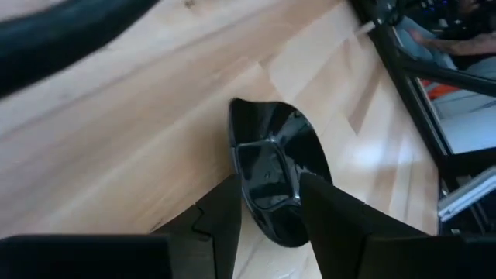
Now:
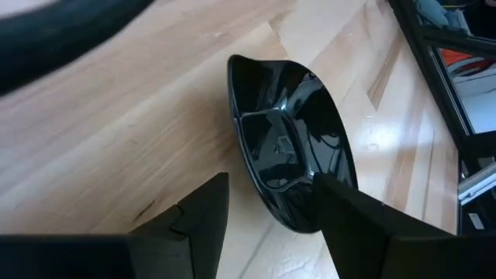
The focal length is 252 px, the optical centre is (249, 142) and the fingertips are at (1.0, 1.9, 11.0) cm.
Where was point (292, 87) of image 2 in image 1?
[281, 122]
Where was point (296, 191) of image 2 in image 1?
[283, 211]
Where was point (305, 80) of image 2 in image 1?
[292, 118]
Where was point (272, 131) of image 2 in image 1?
[264, 159]
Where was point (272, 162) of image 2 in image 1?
[261, 186]
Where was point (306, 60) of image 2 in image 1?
[292, 94]
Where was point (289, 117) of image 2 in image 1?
[278, 147]
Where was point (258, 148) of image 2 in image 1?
[251, 173]
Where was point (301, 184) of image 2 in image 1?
[288, 205]
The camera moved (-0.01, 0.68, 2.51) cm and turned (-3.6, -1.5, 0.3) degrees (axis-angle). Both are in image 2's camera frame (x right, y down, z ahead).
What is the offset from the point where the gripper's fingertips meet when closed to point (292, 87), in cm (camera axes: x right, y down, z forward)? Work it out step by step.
Same point in image 1: (281, 122)
Lens distortion: small
Corrected for the turn = (281, 122) rotated by (3.6, 1.5, -0.3) degrees = (288, 106)
Shift in y = 106 - 87 = 19 px
Pixels from centre = 106 - 142 = -36 px
Depth = (focal length * move down - pixels from centre * move ahead) / shift = (252 * 0.68 - (-36) * 2.51) / 19 = (171.36 - (-90.36)) / 19 = 261.72 / 19 = 13.8 cm
Right of the camera = (x - centre x) * depth / focal length = (292 - 249) * 13.8 / 252 = 2.4 cm
Down from the camera = (y - centre y) * depth / focal length = (87 - 142) * 13.8 / 252 = -3.0 cm
From the fingertips = (right, down, depth) - fingertips = (2.4, -3.0, 13.8) - (1.0, 1.9, 11.0) = (1.4, -4.9, 2.8) cm
Between the fingers? no
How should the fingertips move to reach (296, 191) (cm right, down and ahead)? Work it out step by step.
Same point in image 1: (283, 211)
Lens distortion: small
Corrected for the turn = (283, 211) rotated by (3.6, 1.5, -0.3) degrees = (289, 194)
Shift in x = 289 - 296 = -7 px, too small to triangulate
Depth: about 13.8 cm
Right of the camera = (x - centre x) * depth / focal length = (296 - 249) * 13.8 / 252 = 2.6 cm
Down from the camera = (y - centre y) * depth / focal length = (191 - 142) * 13.8 / 252 = 2.7 cm
From the fingertips = (right, down, depth) - fingertips = (2.6, 2.7, 13.8) - (1.0, 1.9, 11.0) = (1.6, 0.8, 2.8) cm
Between the fingers? no
